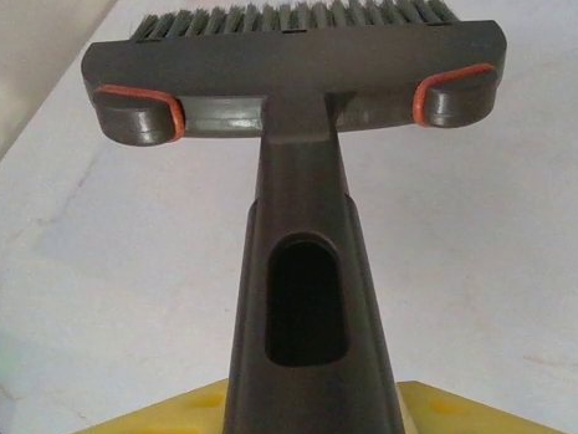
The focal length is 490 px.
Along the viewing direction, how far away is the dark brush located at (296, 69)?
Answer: Approximately 5.7 inches.
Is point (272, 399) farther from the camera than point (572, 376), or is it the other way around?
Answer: Point (572, 376).
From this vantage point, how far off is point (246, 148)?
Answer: Approximately 14.8 inches.
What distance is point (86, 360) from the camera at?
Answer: Approximately 14.3 inches.
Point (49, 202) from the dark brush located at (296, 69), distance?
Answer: Approximately 17.0 inches.
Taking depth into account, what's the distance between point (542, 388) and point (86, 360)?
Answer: Approximately 12.0 inches.
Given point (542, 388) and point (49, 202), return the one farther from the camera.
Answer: Point (49, 202).
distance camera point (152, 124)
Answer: Approximately 5.6 inches.
